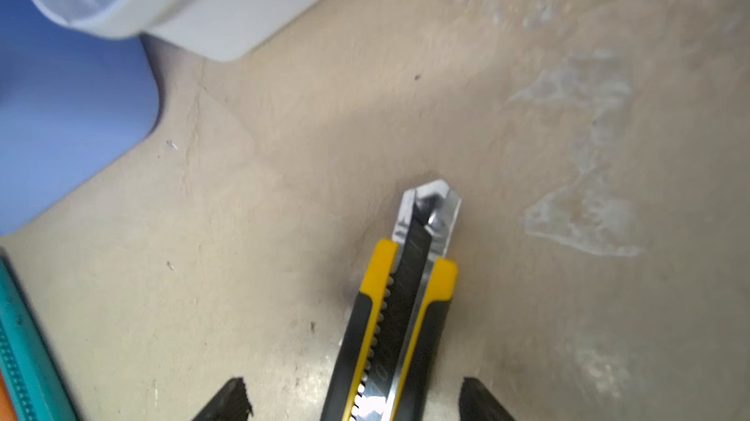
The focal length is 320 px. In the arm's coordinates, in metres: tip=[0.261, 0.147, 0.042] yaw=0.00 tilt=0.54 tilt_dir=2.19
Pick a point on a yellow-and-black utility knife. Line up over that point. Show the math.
Yellow-and-black utility knife: at (395, 333)
Where the gripper would land: (364, 375)
Gap right in the image ≈ 0.010 m
Gap up in the image ≈ 0.015 m
Image right, in the arm's axes = (cos(yaw), sin(yaw)) = (cos(0.00), sin(0.00)) = (1.000, 0.000)
Image up, in the arm's axes = (-sin(yaw), cos(yaw)) = (0.000, 1.000)
Move = gap right × image right + gap up × image up = 0.010 × (1.000, 0.000) + 0.015 × (0.000, 1.000) = (0.010, 0.015) m
Target = tip + move = (0.261, 0.147) + (0.010, 0.015) = (0.271, 0.162) m
Length of the move = √(0.010² + 0.015²) = 0.018 m
Lined up already (within 0.02 m)? 0.018 < 0.02, so yes
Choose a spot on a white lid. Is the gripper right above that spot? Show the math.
White lid: at (201, 3)
Where the gripper would land: (364, 375)
Gap right in the image ≈ -0.039 m
Gap up in the image ≈ 0.109 m
Image right, in the arm's axes = (cos(yaw), sin(yaw)) = (cos(0.00), sin(0.00)) = (1.000, 0.000)
Image up, in the arm's axes = (-sin(yaw), cos(yaw)) = (0.000, 1.000)
Move = gap right × image right + gap up × image up = -0.039 × (1.000, 0.000) + 0.109 × (0.000, 1.000) = (-0.039, 0.109) m
Target = tip + move = (0.261, 0.147) + (-0.039, 0.109) = (0.222, 0.256) m
Length of the move = √((-0.039)² + 0.109²) = 0.116 m
Lined up (within 0.02 m)? 0.116 ≥ 0.02, so no
